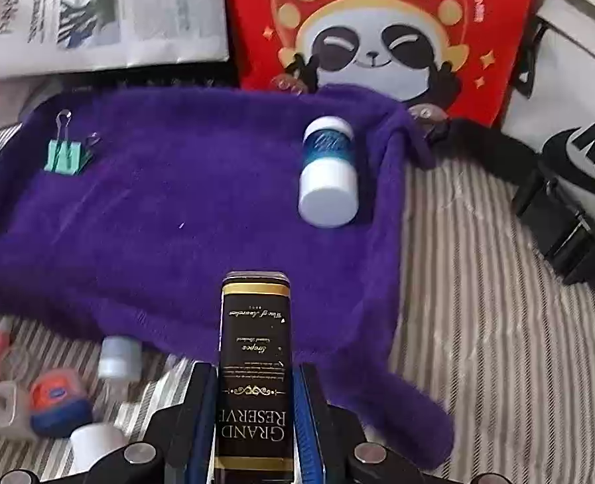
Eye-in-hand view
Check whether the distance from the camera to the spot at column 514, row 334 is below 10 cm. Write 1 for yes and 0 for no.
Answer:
0
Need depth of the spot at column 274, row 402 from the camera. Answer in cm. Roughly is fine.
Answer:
11 cm.
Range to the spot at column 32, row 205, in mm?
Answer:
289 mm.
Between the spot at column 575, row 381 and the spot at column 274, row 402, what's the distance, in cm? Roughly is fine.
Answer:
20 cm.
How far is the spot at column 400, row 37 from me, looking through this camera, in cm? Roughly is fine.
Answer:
27 cm.
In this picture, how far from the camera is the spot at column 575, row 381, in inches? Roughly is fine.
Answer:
8 in.
